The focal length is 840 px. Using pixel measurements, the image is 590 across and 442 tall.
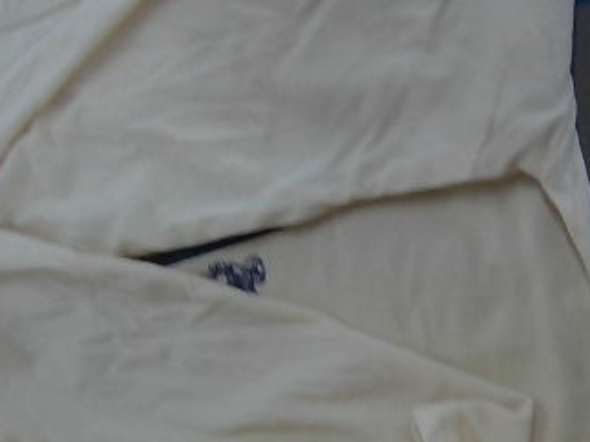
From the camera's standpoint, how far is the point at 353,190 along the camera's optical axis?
327mm

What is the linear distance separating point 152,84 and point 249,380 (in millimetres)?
131

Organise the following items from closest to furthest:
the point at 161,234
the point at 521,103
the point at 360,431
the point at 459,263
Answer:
the point at 521,103, the point at 459,263, the point at 360,431, the point at 161,234

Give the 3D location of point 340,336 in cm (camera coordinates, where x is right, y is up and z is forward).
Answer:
(1.8, -4.7, 33.8)

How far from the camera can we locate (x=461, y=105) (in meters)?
0.30

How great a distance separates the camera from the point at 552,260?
0.982 feet

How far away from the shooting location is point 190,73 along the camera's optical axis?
34.9cm

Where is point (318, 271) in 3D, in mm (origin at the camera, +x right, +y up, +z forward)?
(10, -20, 340)

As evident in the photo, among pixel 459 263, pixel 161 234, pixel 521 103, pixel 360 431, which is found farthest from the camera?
pixel 161 234

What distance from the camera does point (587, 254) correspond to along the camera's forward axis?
0.963ft

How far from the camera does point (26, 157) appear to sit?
0.39m

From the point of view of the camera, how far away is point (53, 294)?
1.314 feet

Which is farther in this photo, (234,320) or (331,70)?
(234,320)

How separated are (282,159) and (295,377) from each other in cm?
9.0

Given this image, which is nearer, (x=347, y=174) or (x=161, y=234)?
(x=347, y=174)

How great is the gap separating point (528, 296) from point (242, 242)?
0.12 metres

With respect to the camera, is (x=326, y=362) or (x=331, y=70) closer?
(x=331, y=70)

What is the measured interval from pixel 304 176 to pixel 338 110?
0.099ft

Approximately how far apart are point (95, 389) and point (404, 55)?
0.21 meters

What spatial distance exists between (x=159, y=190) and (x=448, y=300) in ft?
0.43

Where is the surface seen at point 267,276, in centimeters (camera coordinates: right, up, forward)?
(-1.1, -2.3, 35.1)

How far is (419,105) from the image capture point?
309 mm

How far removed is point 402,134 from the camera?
314 mm
